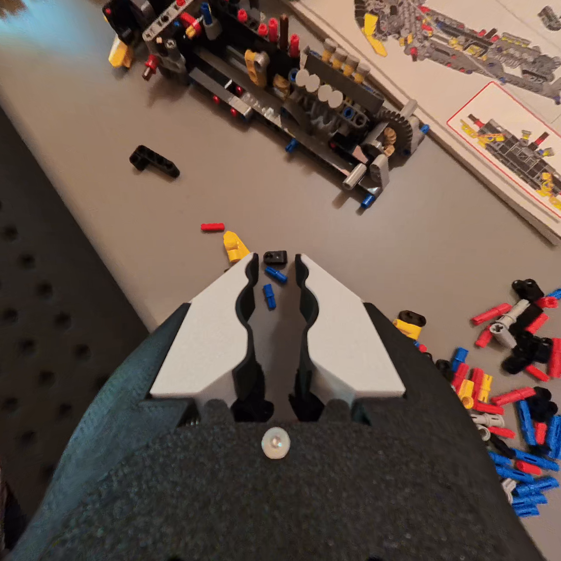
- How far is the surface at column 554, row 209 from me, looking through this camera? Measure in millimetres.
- 154 mm
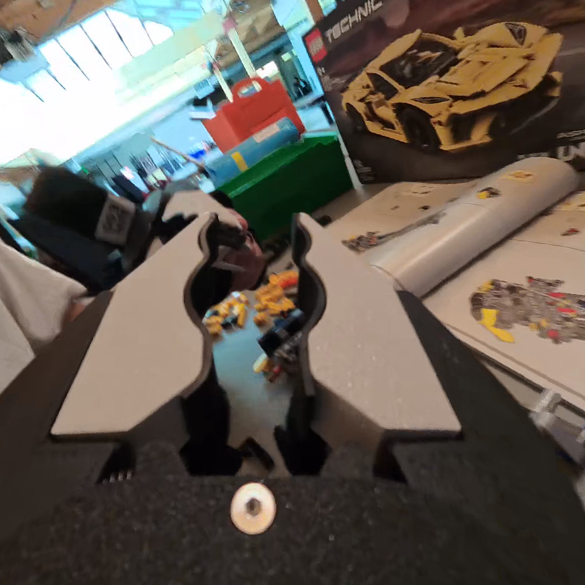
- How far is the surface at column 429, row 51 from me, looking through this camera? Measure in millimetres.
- 399 mm
